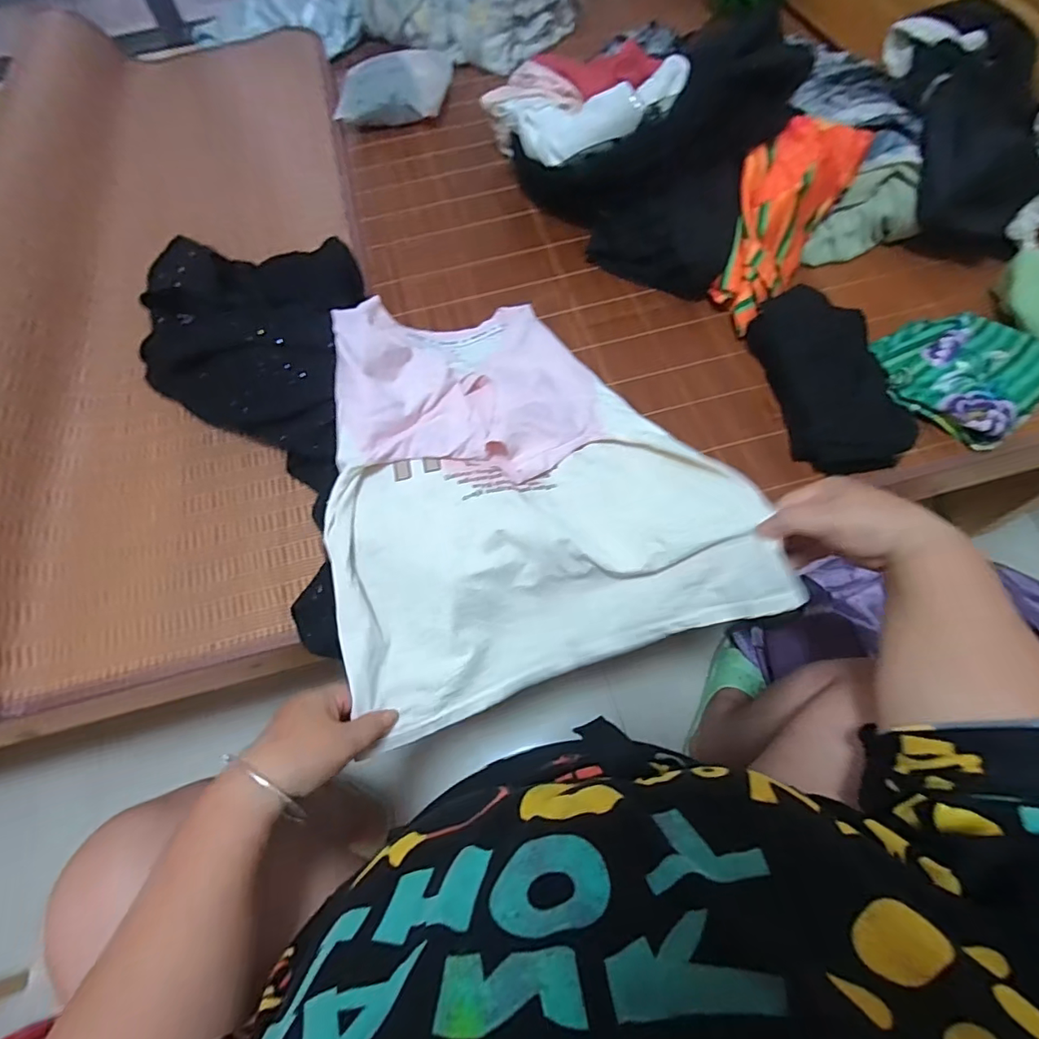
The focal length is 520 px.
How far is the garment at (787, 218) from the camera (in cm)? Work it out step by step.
Edge pixels: (862, 129), (737, 335)
Physical size ≈ 27.1 cm
Size in the image = √((862 − 737)² + (335 − 129)²) = 241 px
Depth = focal length × physical size / size in the image = 520 × 27.1 / 241 = 58.5 cm
